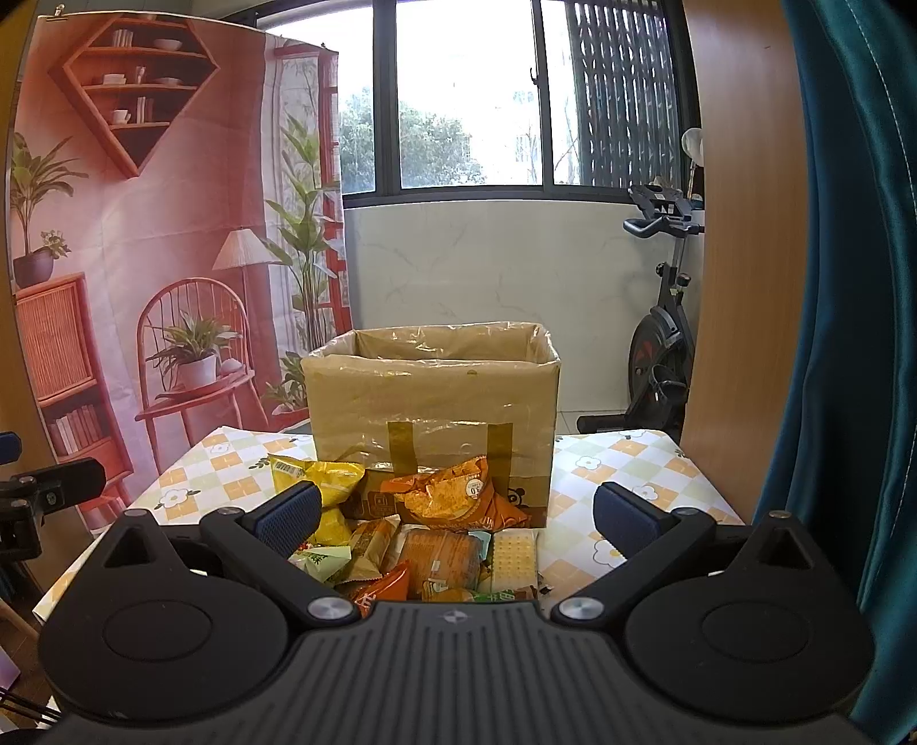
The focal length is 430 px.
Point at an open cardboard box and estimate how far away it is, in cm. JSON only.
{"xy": [433, 402], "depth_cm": 46.4}
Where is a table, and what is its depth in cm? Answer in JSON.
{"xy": [642, 470], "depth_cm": 62.3}
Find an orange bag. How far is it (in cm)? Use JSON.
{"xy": [459, 496], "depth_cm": 42.3}
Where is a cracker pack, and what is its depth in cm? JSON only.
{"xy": [514, 553], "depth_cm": 44.5}
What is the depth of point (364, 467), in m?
0.505
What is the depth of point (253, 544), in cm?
7.4
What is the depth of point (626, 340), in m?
1.870
